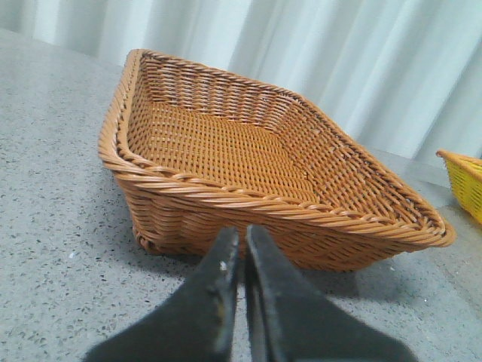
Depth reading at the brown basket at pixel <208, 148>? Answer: 376 mm.
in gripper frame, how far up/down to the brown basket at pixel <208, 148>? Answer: 44 mm down.
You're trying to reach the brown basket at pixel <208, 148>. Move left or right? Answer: Left.
